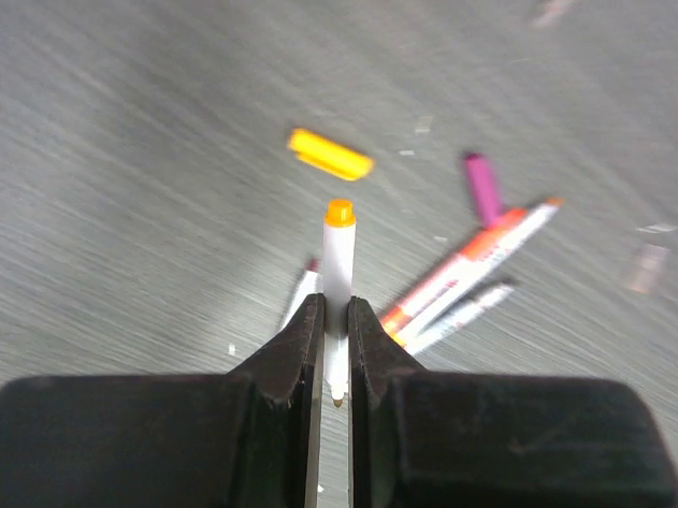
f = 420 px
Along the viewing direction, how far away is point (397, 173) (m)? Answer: Approx. 0.233 metres
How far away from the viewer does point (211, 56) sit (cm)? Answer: Approx. 19.7 centimetres
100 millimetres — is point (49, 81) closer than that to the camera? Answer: No
